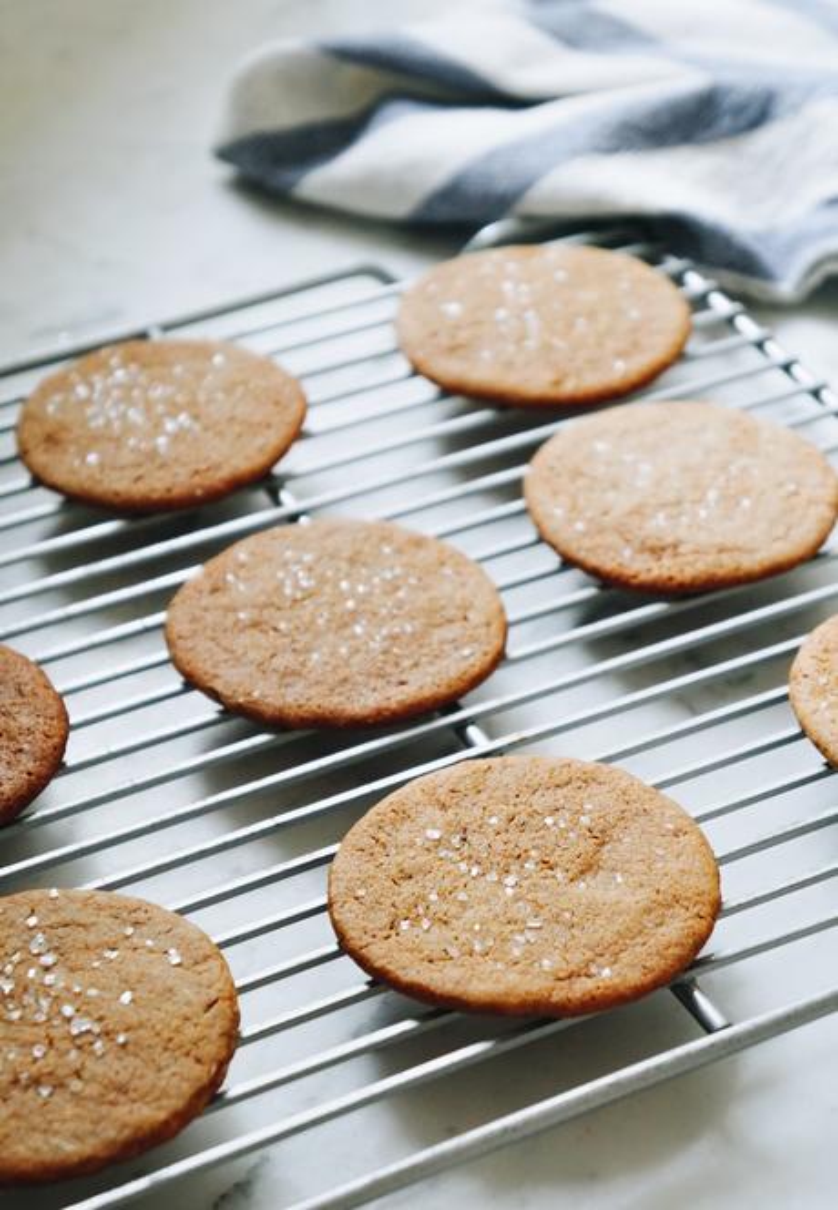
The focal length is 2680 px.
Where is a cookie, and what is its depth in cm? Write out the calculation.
Pixel: (525, 888)
Opposite edges: (328, 892), (718, 888)
Apparent span = sqrt((718 - 328)^2 + (892 - 888)^2) = 390 px
Physical span: about 7.4 cm
Depth = focal length * physical span / apparent span = 2680 * 7.4 / 390 = 50.9 cm
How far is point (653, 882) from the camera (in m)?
0.508
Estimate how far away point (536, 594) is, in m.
0.601
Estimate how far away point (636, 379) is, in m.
0.646
